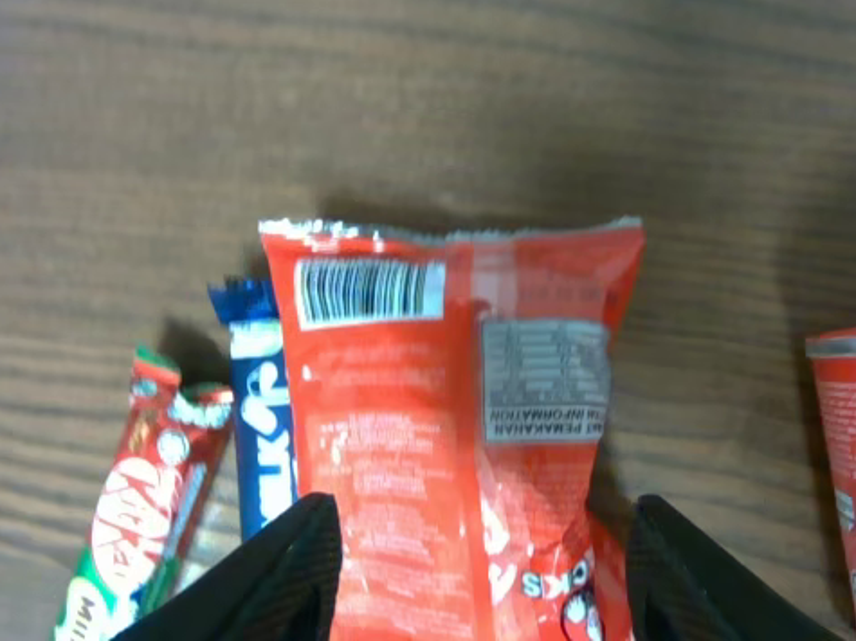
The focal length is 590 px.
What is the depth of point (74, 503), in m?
0.207
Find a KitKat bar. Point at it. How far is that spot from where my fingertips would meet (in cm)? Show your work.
Where the fingertips would meet: pixel (472, 524), depth: about 9.5 cm
KitKat bar: pixel (175, 434), depth: about 18.6 cm
Ahead = object depth - fingertip depth = 18.6 - 9.5 = 9.1 cm
Right of the fingertips: about -9.6 cm
Down from the fingertips: about 0.4 cm
Total distance = sqrt(ahead^2 + right^2 + down^2) = sqrt(9.1^2 + (-9.6)^2 + 0.4^2) = 13.2 cm
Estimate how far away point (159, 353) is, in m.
0.207
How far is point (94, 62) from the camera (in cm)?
21.7
